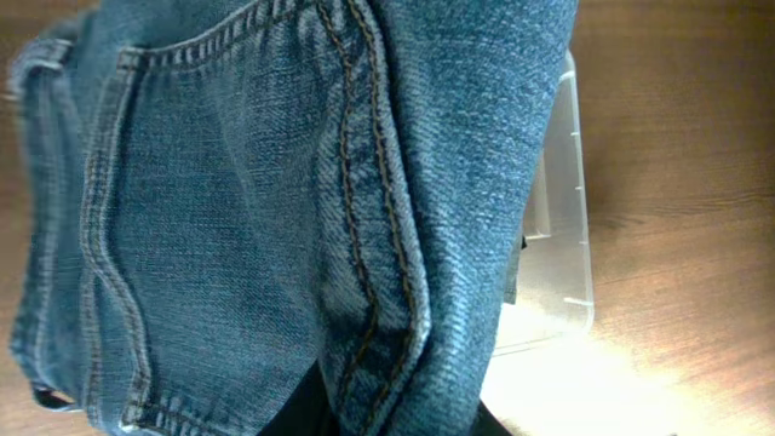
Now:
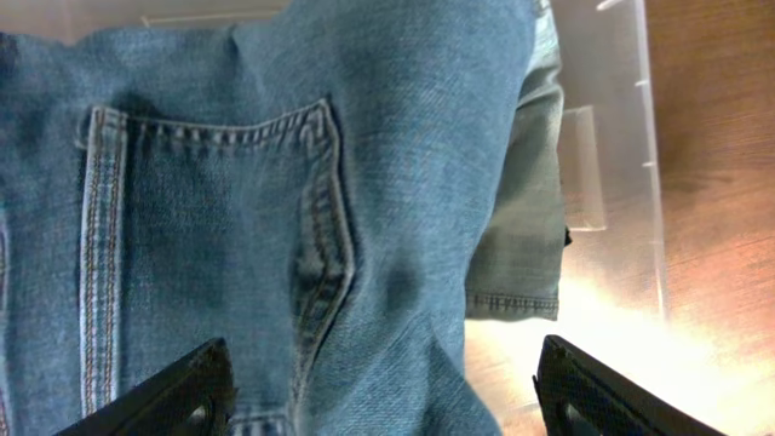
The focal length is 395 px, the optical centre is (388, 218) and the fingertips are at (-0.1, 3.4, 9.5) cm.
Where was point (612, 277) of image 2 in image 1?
[555, 290]
